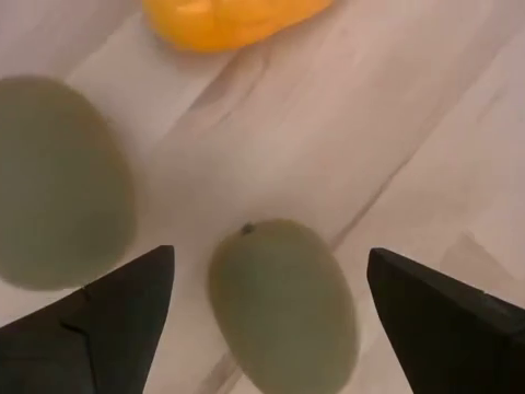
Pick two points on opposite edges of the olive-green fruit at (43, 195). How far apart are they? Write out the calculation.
Real size ≈ 6.9 cm
Endpoints: (24, 77), (59, 288)
Size in the image = √((59 − 24)² + (288 − 77)²) = 214 px
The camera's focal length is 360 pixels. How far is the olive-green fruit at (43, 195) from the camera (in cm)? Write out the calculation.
Depth = focal length × real size ÷ size in the image = 360 × 6.9 ÷ 214 = 11.6 cm
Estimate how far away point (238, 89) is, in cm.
15.5
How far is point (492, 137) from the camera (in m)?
0.17
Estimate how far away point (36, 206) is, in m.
0.11
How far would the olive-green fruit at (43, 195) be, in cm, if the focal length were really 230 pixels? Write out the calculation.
Depth = focal length × real size ÷ size in the image = 230 × 6.9 ÷ 214 = 7.4 cm
